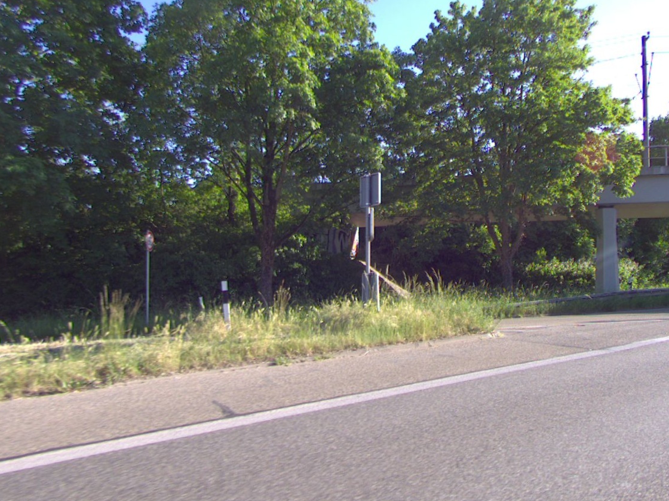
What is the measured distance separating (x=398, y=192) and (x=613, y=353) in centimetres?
1698

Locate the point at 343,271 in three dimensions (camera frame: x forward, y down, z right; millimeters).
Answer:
(27606, 936, 408)

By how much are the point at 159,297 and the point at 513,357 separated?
17529 millimetres

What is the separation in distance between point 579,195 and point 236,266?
15.8 meters

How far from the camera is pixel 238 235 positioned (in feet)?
83.9

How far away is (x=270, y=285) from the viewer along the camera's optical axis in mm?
22383

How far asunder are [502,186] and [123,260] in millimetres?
15237

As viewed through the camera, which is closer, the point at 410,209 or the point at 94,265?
the point at 94,265

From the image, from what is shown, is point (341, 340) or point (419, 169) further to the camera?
point (419, 169)

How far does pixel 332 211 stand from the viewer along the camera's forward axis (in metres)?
24.8

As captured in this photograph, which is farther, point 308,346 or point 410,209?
point 410,209

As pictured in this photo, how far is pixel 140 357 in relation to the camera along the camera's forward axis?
7830mm

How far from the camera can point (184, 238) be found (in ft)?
77.2

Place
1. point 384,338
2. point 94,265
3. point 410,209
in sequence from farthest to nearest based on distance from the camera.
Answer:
point 410,209
point 94,265
point 384,338

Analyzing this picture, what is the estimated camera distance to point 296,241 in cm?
2877

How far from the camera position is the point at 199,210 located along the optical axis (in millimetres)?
26980

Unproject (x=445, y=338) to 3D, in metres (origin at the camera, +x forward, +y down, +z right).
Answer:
(11.18, 1.60, 2.10)

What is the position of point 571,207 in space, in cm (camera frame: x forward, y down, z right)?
(2678, -189, 1077)

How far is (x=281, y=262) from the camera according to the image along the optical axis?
2535 cm

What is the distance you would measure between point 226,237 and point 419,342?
16077mm

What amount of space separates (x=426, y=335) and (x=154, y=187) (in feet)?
60.2

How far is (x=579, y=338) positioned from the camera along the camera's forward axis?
11.4 meters

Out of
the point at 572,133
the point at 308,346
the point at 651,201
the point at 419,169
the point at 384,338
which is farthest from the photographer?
the point at 651,201
